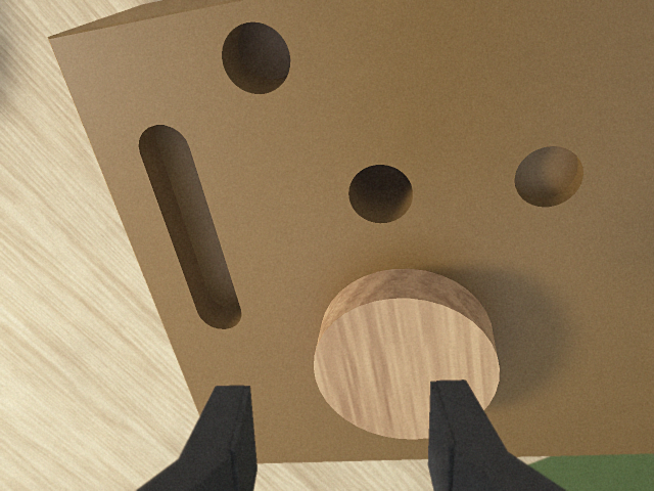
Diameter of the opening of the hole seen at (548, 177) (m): 0.016
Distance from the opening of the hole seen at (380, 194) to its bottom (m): 0.021
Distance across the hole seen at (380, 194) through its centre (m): 0.017
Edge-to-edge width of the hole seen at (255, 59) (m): 0.017
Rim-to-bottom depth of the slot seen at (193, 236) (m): 0.011
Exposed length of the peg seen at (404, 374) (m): 0.014
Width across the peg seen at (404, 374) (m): 0.051
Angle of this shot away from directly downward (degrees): 31
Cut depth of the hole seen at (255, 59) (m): 0.015
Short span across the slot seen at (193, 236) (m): 0.014
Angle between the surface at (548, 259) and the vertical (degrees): 90
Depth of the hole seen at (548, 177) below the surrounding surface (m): 0.006
